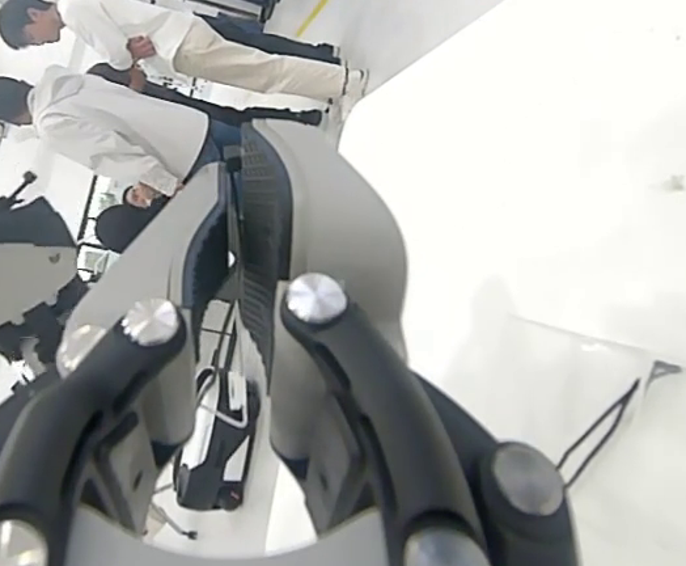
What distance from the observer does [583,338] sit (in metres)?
0.359

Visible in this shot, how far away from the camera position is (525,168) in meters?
0.426

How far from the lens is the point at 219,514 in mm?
3717

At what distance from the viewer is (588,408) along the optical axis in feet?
1.149

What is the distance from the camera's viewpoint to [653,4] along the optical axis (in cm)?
34.6

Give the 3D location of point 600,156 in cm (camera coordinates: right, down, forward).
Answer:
(14.6, -7.9, 36.7)

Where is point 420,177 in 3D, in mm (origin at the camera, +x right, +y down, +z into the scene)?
(69, -104, 565)

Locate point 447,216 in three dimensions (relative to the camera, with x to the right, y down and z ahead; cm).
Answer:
(8.2, -6.0, 51.0)

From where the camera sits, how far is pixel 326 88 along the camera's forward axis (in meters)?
2.600

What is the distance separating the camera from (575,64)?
0.397 m

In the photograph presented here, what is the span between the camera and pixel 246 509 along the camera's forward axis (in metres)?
3.229

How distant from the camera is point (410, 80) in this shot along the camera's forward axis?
62.8cm
